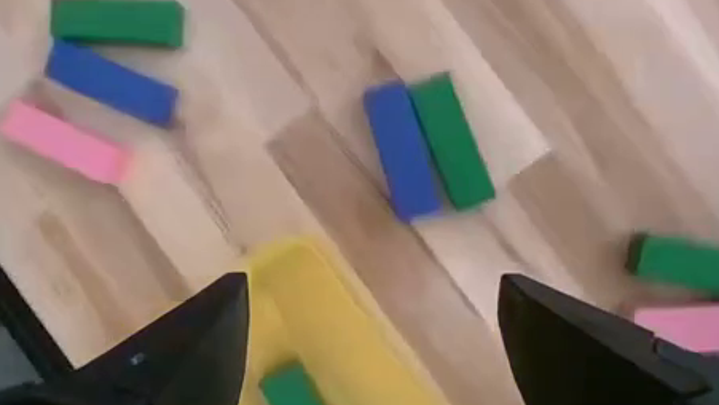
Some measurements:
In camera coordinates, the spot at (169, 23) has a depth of 296 millimetres.
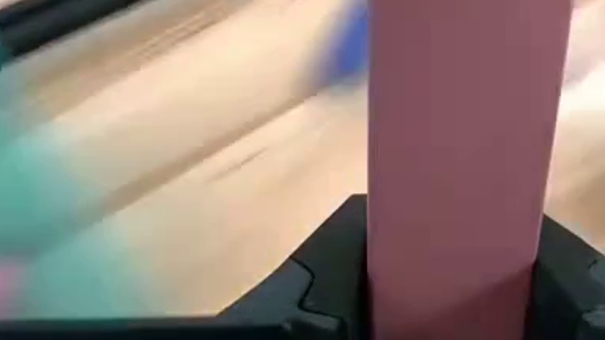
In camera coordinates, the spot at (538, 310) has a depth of 73 millimetres.
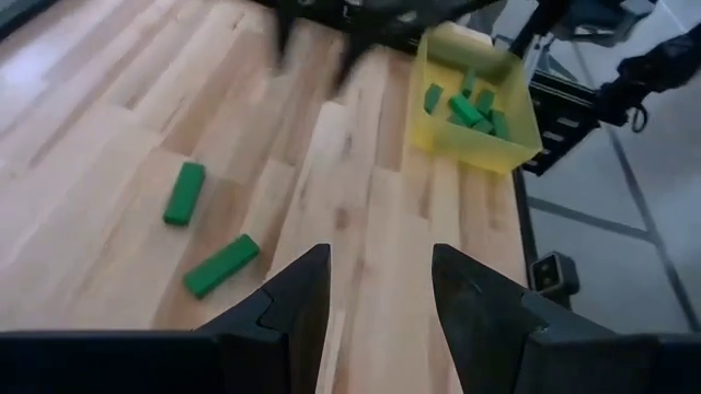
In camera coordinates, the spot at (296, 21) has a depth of 300 millimetres.
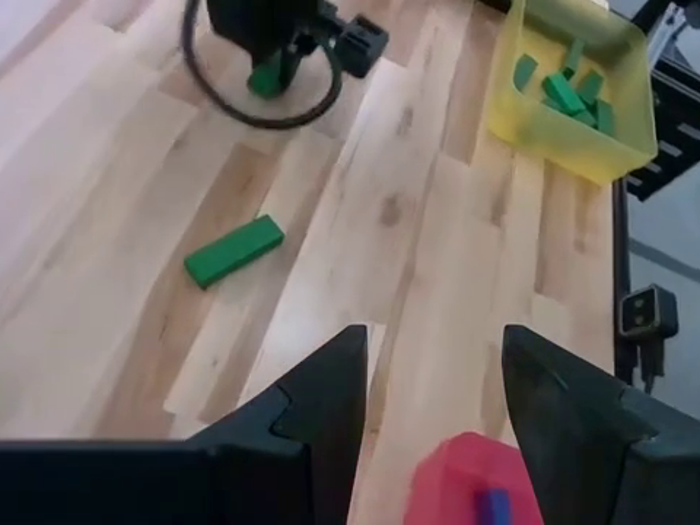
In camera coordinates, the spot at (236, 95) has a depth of 458 millimetres.
